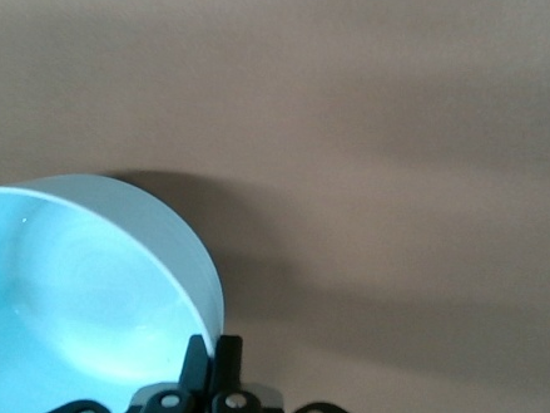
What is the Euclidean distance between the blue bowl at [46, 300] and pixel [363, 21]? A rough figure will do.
162 millimeters
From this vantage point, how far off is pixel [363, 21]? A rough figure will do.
159 millimeters
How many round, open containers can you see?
There is one.
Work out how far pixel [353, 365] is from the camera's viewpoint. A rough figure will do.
209 millimeters
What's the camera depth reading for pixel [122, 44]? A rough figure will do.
174 millimeters
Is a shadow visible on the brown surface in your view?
Yes, there is.
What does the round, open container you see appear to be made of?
It looks like smooth plastic, though it could be glazed ceramic.
